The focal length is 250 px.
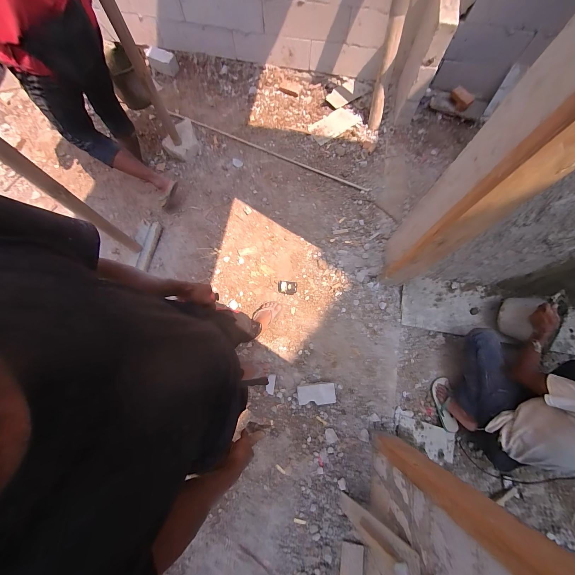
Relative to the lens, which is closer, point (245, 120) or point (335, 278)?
point (335, 278)

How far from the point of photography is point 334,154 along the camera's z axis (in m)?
1.708

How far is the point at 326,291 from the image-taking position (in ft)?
4.823

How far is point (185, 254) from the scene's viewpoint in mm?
1494

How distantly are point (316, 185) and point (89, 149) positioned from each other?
3.998 feet

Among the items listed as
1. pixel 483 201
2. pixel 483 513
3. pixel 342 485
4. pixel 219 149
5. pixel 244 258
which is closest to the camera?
pixel 483 513

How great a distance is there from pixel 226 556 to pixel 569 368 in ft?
5.706

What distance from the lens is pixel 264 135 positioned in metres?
1.760

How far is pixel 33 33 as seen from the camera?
83.0cm

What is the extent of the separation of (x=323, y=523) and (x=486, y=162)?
5.019 feet

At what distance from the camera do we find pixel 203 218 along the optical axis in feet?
5.176

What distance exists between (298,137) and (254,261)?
95.2 cm

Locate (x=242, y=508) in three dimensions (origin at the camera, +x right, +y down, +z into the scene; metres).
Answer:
(-0.204, 1.001, 1.135)

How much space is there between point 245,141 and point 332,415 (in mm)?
1789

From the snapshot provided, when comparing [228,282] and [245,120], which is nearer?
[228,282]

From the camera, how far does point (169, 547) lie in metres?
0.363

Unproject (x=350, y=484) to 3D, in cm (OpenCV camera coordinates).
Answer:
(29.7, 92.4, 117.6)

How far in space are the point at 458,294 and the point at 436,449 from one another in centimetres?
81.5

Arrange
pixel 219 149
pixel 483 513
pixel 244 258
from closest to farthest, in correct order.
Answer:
pixel 483 513
pixel 244 258
pixel 219 149

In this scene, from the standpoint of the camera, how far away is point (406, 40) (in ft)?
5.222

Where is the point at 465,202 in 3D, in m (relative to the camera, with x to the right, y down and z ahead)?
(0.551, -0.264, 0.776)

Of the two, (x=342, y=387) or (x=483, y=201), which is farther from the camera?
(x=342, y=387)

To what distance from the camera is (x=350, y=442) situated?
121.2cm
